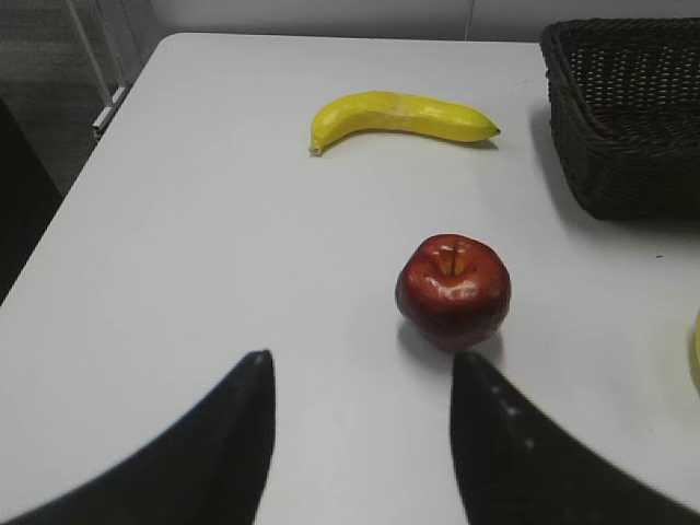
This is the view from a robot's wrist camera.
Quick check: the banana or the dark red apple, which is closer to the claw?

The dark red apple

